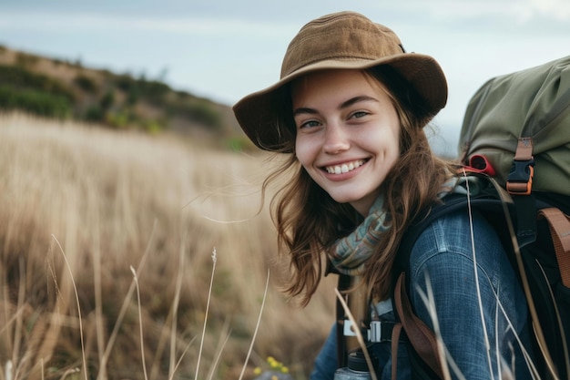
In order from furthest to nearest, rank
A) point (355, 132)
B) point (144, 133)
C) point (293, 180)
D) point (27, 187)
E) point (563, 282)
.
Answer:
1. point (144, 133)
2. point (27, 187)
3. point (293, 180)
4. point (355, 132)
5. point (563, 282)

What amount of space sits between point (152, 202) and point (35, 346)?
2621mm

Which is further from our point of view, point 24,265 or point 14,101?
point 14,101

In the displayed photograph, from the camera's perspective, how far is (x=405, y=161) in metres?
1.98

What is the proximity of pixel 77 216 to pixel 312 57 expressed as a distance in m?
2.76

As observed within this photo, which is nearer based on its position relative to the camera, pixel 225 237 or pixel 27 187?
pixel 27 187

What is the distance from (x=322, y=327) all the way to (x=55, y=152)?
382 cm

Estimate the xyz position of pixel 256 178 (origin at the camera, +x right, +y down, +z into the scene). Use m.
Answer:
(-0.13, -0.06, 2.62)

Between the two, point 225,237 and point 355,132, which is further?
point 225,237

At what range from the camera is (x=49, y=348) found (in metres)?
2.78

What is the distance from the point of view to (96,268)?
8.23ft

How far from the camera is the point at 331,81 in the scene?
1.92 m

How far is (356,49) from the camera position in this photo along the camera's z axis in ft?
6.19

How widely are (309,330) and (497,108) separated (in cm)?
236

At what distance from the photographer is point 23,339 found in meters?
2.89

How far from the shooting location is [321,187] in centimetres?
225

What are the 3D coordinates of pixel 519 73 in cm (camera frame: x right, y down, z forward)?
(87, -43, 207)

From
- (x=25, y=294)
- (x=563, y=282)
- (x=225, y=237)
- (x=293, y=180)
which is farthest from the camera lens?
(x=225, y=237)

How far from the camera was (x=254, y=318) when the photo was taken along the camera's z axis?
3980 mm

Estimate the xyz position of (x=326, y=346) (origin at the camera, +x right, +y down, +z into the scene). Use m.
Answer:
(0.19, 0.73, 2.60)

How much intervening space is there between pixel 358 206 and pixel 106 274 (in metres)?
2.32

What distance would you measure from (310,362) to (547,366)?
220 cm

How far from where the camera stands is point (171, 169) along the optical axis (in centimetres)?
707
